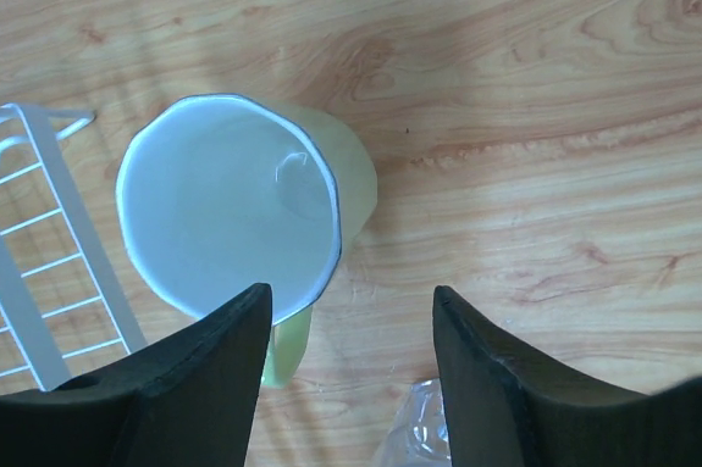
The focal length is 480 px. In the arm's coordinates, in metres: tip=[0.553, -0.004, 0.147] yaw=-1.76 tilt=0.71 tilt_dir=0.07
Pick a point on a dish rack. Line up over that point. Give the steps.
Dish rack: pixel (23, 318)
Spot straight below the gripper: (405, 232)
Error right in the image ≈ -0.149 m
Error up in the image ≈ -0.025 m
Image right, in the arm's axes = (cos(yaw), sin(yaw)) = (cos(-1.76), sin(-1.76)) = (-0.188, -0.982)
Image up, in the arm's axes = (-sin(yaw), cos(yaw)) = (0.982, -0.188)
Move = error right * image right + error up * image up = -0.149 * (-0.188, -0.982) + (-0.025) * (0.982, -0.188) = (0.003, 0.151) m
Goal = tip + move = (0.553, -0.004) + (0.003, 0.151) = (0.556, 0.147) m
Distance to move = sqrt(0.003^2 + 0.151^2) = 0.151 m
Lined up to begin with (within 0.02 m)? 0.151 >= 0.02, so no
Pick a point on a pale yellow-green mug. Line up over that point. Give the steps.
Pale yellow-green mug: pixel (221, 165)
Spot straight below the gripper: (405, 232)
Error right in the image ≈ -0.068 m
Error up in the image ≈ 0.040 m
Image right, in the arm's axes = (cos(yaw), sin(yaw)) = (cos(-1.76), sin(-1.76)) = (-0.188, -0.982)
Image up, in the arm's axes = (-sin(yaw), cos(yaw)) = (0.982, -0.188)
Move = error right * image right + error up * image up = -0.068 * (-0.188, -0.982) + 0.040 * (0.982, -0.188) = (0.052, 0.059) m
Goal = tip + move = (0.553, -0.004) + (0.052, 0.059) = (0.605, 0.055) m
Distance to move = sqrt(0.052^2 + 0.059^2) = 0.079 m
Lined up to begin with (within 0.02 m)? 0.079 >= 0.02, so no
